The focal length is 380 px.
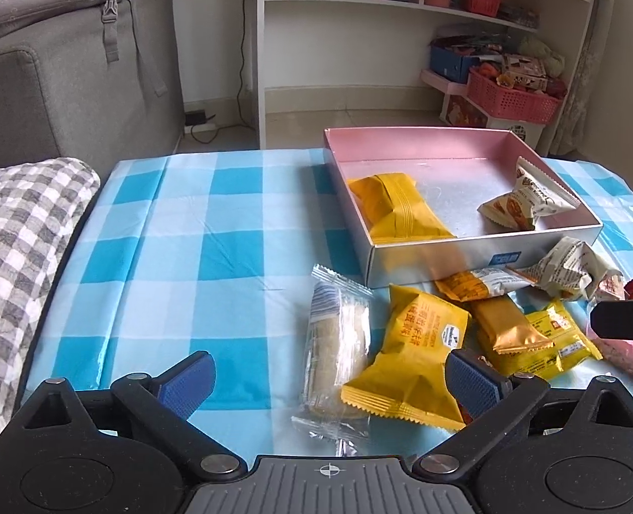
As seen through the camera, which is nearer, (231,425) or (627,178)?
(231,425)

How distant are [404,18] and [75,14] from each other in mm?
1107

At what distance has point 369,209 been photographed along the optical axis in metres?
0.33

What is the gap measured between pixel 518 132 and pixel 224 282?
1153mm

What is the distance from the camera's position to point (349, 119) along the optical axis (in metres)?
1.26

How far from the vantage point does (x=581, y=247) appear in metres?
0.26

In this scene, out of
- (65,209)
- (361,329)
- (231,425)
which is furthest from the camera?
(65,209)

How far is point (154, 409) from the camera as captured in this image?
75mm

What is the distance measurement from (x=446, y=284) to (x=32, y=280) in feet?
1.12

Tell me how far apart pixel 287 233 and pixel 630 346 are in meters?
0.32

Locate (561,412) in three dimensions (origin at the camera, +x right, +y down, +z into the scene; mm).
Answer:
(60, 38, 73)

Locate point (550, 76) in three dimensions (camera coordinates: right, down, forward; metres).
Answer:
(0.744, -0.588, 0.935)

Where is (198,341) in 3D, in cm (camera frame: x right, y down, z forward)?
(-8.4, 6.0, 25.3)

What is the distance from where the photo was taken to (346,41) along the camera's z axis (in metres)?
1.14

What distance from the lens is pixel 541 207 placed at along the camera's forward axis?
309 millimetres

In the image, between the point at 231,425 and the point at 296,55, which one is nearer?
the point at 231,425

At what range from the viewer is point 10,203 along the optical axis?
0.846 ft

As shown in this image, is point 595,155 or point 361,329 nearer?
point 361,329

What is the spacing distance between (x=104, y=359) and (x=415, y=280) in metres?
0.25

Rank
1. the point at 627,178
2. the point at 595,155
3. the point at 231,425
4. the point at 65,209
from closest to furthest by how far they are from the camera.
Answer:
the point at 231,425 → the point at 65,209 → the point at 627,178 → the point at 595,155

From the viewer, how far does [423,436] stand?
20.9 centimetres

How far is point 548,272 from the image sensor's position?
0.882ft

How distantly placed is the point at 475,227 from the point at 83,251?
384 millimetres
